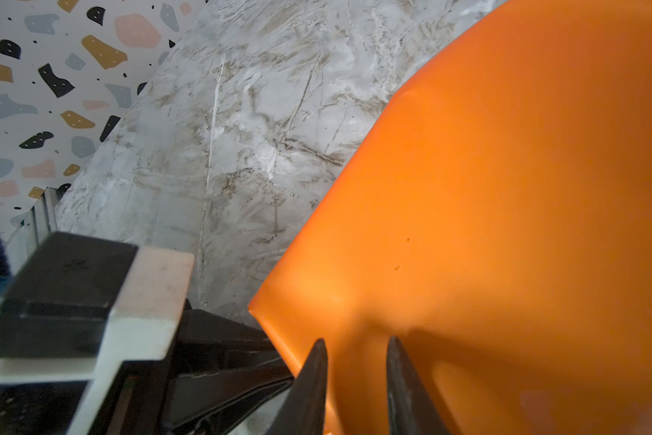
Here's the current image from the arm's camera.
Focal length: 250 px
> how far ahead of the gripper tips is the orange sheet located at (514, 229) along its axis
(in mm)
approximately 11 mm
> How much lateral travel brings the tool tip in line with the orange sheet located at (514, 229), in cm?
right 5.2 cm
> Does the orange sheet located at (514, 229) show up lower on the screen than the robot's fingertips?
no
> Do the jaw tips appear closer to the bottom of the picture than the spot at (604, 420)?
no
